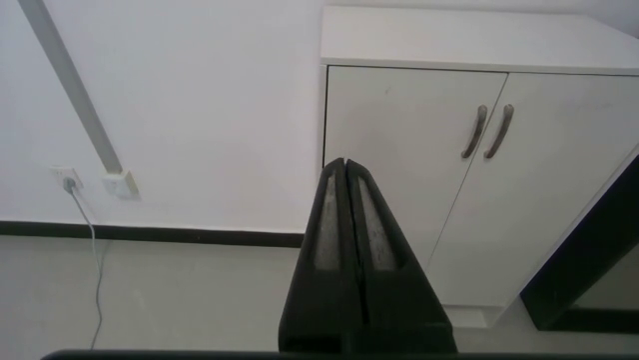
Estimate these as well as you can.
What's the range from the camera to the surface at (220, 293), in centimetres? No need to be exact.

That's 106 cm.

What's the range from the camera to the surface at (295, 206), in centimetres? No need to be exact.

That's 107 cm.

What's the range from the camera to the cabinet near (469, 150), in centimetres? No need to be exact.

That's 54 cm.

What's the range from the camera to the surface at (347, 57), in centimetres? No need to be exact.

That's 44 cm.

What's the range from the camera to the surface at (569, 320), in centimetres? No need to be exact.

That's 100 cm.

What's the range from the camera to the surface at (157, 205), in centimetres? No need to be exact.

That's 108 cm.

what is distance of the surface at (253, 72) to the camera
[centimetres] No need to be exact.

77 cm or so.

